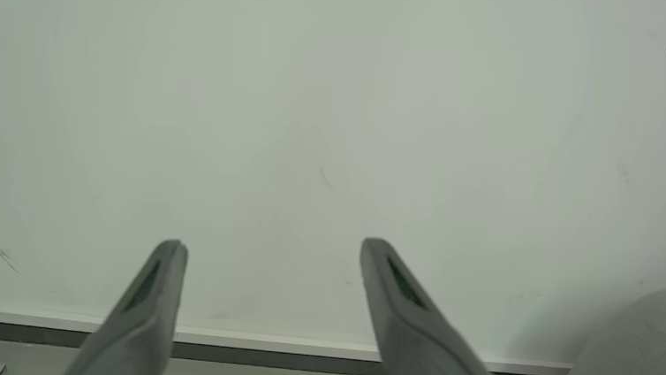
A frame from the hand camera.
The distance between the lens and point 285,300 is 68.7 cm.
The distance separating point 595,149 and point 285,300 is roughly 49.5 cm.
In camera coordinates, point 287,118 has a depth of 56.9 cm.
The straight-line distance between point 636,246 and point 284,243 is 54.9 cm.
Measured point to point, point 309,209 and point 7,345 are 56.2 cm apart.
The range from the camera to point 309,209 is 62.7 cm.
Seen from the camera, point 636,246 lies at a depth of 73.1 cm.
